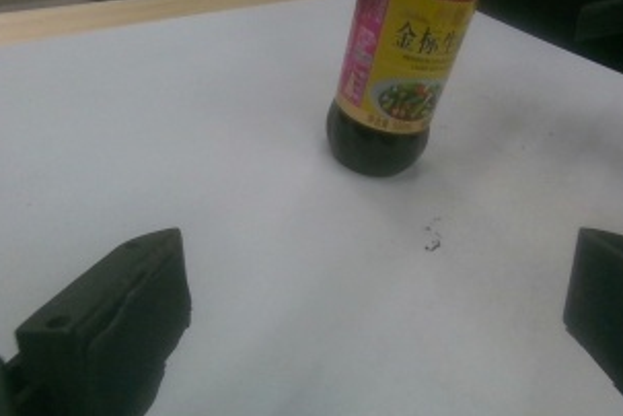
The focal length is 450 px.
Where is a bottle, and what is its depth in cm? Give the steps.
Pixel: (399, 68)
Edges: (346, 45), (444, 82)
Span in the image = sqrt((444 - 346)^2 + (82 - 45)^2) = 105 px
Actual span ≈ 5.7 cm
Depth = focal length * actual span / span in the image = 450 * 5.7 / 105 = 24.4 cm
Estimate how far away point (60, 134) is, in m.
0.26
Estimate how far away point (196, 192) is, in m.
0.24
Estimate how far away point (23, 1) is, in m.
1.27
